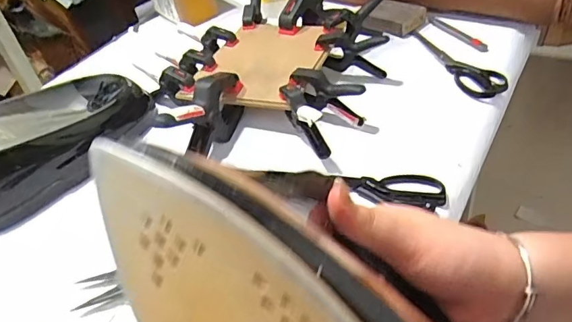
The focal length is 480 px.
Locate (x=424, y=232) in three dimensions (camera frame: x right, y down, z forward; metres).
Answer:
(0.081, 0.042, 0.274)

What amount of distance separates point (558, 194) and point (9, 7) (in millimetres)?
1996

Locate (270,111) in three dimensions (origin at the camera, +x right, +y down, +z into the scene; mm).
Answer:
(-20, -68, 653)

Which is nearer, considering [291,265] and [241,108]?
[291,265]

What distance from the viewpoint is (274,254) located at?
175mm

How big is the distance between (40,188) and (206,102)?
0.23 metres

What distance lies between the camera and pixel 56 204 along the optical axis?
605mm

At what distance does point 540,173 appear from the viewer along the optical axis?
145.2 centimetres

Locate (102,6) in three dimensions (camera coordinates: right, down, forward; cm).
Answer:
(-55.7, -47.1, 149.8)

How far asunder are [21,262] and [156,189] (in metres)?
0.45

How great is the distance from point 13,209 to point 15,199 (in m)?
0.01

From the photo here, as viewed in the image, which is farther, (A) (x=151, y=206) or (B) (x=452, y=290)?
(B) (x=452, y=290)

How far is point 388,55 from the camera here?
2.424ft

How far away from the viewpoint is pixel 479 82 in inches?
25.71

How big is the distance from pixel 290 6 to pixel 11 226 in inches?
19.30

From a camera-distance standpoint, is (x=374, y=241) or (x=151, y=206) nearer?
(x=151, y=206)

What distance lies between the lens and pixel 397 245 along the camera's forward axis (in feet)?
0.88

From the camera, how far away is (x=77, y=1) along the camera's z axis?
222.2 centimetres

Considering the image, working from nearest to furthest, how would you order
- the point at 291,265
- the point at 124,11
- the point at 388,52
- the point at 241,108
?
the point at 291,265 → the point at 241,108 → the point at 388,52 → the point at 124,11

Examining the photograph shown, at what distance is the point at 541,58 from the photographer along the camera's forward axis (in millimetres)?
1775

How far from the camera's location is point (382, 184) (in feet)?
1.78

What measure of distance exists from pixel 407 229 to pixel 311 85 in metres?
0.40

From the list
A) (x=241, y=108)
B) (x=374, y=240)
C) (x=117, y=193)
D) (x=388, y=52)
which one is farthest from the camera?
(x=388, y=52)
